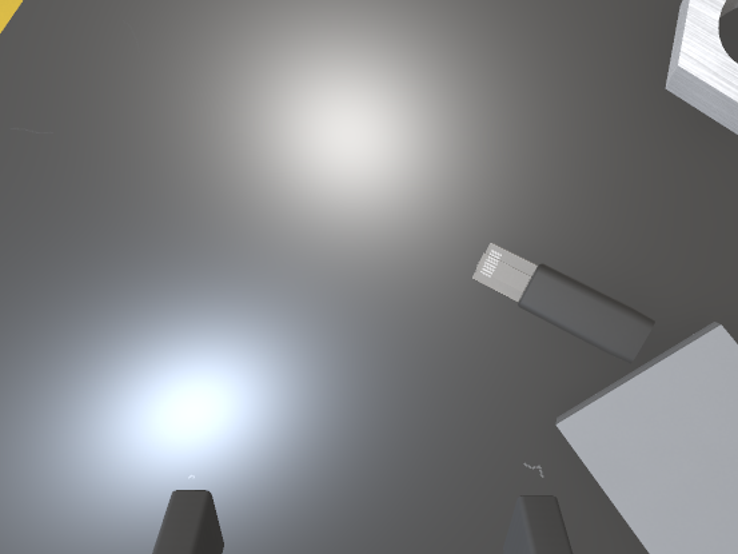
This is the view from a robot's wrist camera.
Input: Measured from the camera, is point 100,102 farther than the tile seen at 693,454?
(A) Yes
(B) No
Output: (A) Yes
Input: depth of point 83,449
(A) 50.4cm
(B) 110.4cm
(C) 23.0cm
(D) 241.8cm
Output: (C) 23.0cm
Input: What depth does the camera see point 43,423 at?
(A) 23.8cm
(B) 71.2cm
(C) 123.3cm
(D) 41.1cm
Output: (A) 23.8cm
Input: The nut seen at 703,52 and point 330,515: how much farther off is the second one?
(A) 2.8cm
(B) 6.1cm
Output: (B) 6.1cm
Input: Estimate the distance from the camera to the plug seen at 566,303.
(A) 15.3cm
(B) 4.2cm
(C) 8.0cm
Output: (A) 15.3cm
